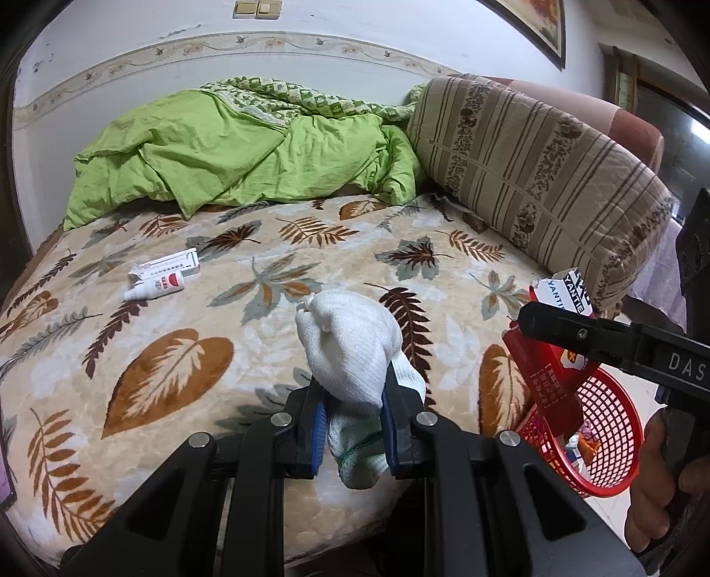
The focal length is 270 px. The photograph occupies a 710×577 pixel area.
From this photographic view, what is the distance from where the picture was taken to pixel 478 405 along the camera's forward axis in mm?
248

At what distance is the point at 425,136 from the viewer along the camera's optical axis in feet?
2.260

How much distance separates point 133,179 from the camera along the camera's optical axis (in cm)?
43.6

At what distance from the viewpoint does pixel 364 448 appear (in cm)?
9.6

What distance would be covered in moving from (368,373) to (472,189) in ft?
2.355

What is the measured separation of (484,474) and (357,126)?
33.16 inches

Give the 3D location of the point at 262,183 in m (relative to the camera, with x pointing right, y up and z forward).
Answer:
(-0.237, 0.289, 0.636)

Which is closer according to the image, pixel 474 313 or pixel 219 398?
pixel 219 398

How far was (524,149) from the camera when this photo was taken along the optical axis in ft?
1.525

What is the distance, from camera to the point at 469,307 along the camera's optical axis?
36.9 cm

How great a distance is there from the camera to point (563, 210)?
0.416 meters

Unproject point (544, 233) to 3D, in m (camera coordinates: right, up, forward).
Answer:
(0.414, 0.137, 0.478)

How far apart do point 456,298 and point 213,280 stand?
1.182 feet

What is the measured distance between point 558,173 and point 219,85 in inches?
37.88

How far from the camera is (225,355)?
10.27 inches

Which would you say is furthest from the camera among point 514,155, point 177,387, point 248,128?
point 248,128

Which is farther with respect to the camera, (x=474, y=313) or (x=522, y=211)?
(x=522, y=211)

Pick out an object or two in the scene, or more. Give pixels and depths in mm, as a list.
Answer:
- white knitted glove [350,346]: 81 mm
